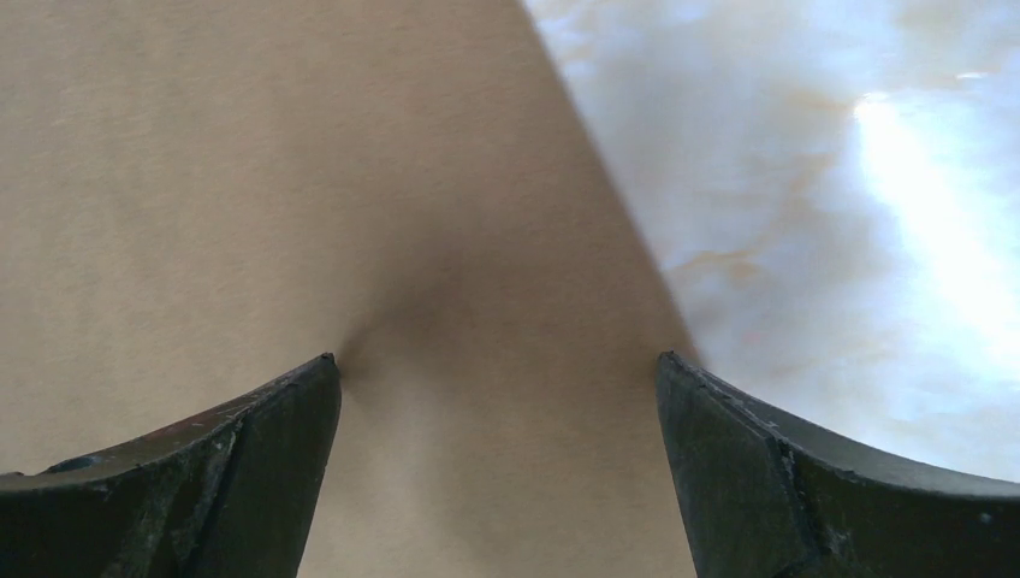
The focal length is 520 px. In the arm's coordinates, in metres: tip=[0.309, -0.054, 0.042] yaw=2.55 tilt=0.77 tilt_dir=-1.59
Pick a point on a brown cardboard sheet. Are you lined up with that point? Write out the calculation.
Brown cardboard sheet: at (302, 177)
Where the gripper would land if lowered vertically: (511, 353)
Gap right in the image ≈ -0.065 m
Gap up in the image ≈ 0.052 m
Image right, in the arm's axes = (cos(yaw), sin(yaw)) = (cos(2.55), sin(2.55)) = (-0.830, 0.558)
Image up, in the arm's axes = (-sin(yaw), cos(yaw)) = (-0.558, -0.830)
Move = gap right · image right + gap up · image up = -0.065 · (-0.830, 0.558) + 0.052 · (-0.558, -0.830) = (0.025, -0.079) m
Target = tip + move = (0.309, -0.054) + (0.025, -0.079) = (0.334, -0.133) m
Distance to move = √(0.025² + (-0.079)²) = 0.083 m
Lined up (within 0.02 m)? 0.083 ≥ 0.02, so no
